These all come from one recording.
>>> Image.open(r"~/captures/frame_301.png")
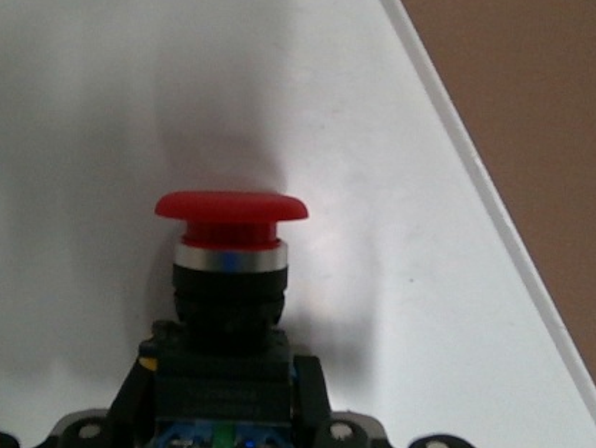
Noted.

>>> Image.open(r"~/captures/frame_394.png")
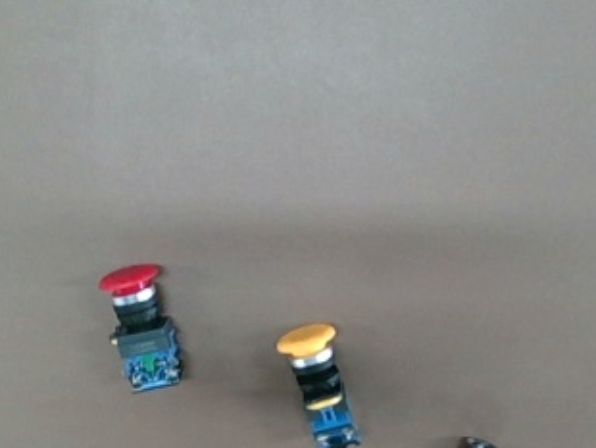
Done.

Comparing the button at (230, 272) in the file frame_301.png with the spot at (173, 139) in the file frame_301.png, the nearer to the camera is the button at (230, 272) in the file frame_301.png.
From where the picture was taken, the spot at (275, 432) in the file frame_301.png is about 13.5 cm away.
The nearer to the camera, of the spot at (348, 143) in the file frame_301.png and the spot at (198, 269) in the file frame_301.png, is the spot at (198, 269) in the file frame_301.png.
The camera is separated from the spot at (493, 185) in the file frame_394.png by 48.2 cm.
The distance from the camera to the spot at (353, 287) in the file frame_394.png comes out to 49.1 cm.
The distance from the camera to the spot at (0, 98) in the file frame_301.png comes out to 15.8 cm.
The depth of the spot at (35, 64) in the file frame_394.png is 47.0 cm.
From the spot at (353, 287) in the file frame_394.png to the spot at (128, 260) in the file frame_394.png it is 14.9 cm.
